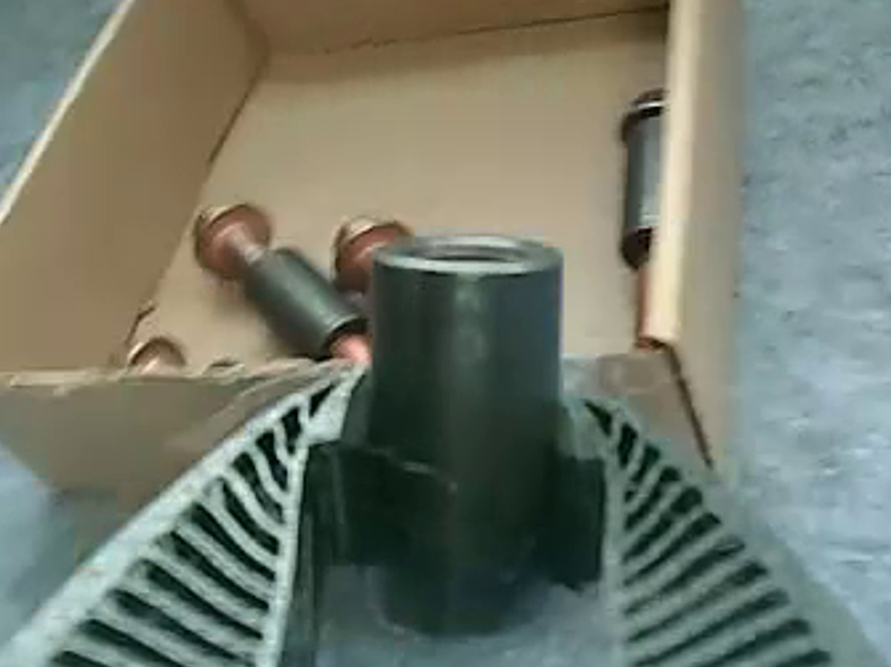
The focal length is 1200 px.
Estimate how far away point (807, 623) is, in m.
0.090
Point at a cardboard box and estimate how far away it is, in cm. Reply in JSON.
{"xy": [426, 57], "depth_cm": 34.7}
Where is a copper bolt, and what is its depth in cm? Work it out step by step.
Position in the image: (230, 237)
Edges: (204, 267), (254, 205)
Span in the image = √((254 - 204)² + (267 - 205)²) = 80 px
True span ≈ 1.9 cm
Depth = focal length × true span / span in the image = 1200 × 1.9 / 80 = 28.5 cm
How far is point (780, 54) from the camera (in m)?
0.309
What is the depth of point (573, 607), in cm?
22.0
